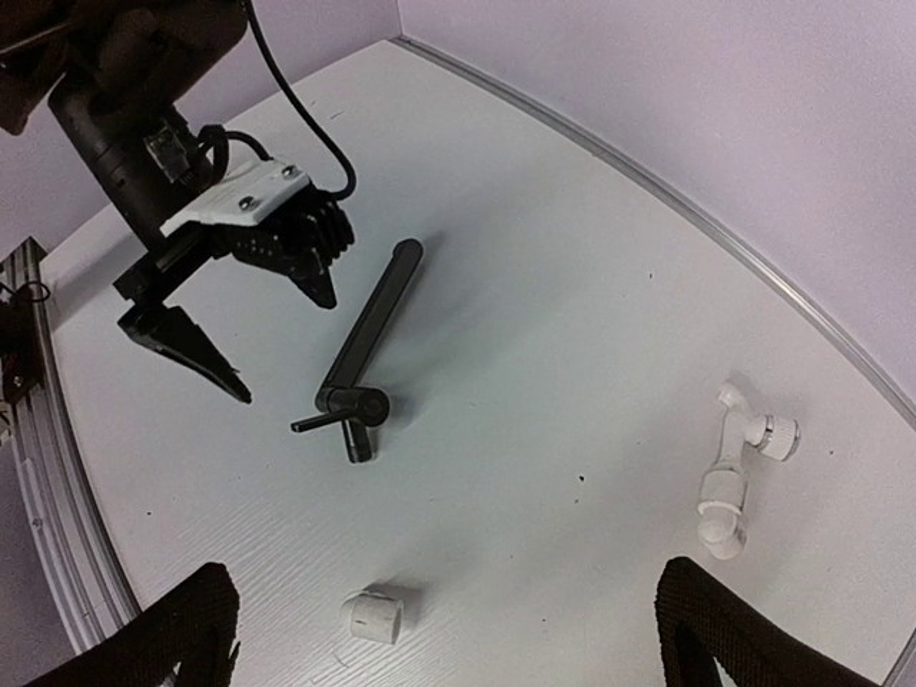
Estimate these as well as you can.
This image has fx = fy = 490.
- Which border of the image, right or left, is nearer to the faucet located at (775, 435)?
= right
- Reading the photo left to right like a line of English text, do you come to the faucet after or before the photo's centre?
= after
